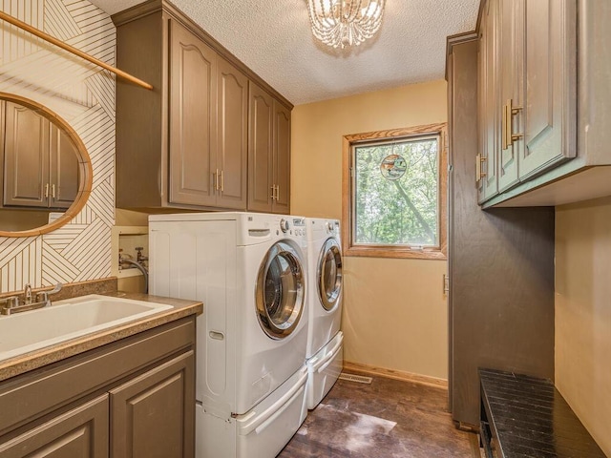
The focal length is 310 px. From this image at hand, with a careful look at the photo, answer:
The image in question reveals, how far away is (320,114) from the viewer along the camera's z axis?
2869 mm

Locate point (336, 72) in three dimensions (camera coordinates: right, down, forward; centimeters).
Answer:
(23, -118, 234)

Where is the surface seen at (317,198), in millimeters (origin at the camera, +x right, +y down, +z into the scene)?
(110, -277, 2869)

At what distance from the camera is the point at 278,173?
2738mm

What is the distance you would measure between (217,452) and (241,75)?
2.28 m

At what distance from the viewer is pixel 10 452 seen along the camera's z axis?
0.81 m

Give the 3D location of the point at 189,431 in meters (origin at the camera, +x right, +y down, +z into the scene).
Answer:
(-0.53, 0.92, 1.41)

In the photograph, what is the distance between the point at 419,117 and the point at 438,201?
694 millimetres

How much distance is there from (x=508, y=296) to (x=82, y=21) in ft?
8.85

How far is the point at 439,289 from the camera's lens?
2.43 meters

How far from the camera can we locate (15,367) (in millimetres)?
805

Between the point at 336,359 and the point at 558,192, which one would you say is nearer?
the point at 558,192

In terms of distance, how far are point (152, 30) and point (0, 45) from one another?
641 millimetres

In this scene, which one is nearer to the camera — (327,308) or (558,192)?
(558,192)

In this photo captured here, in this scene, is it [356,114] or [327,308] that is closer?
[327,308]

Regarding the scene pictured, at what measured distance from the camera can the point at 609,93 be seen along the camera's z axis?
0.52m

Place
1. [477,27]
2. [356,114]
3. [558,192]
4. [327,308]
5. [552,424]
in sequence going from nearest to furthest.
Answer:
1. [558,192]
2. [552,424]
3. [477,27]
4. [327,308]
5. [356,114]

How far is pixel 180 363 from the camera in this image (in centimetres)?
137

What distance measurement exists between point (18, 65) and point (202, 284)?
1252mm

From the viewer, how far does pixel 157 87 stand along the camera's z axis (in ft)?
5.36

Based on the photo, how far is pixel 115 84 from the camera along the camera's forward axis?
177 cm

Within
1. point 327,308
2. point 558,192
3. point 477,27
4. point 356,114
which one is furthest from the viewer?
point 356,114

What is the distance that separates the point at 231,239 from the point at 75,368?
70 centimetres
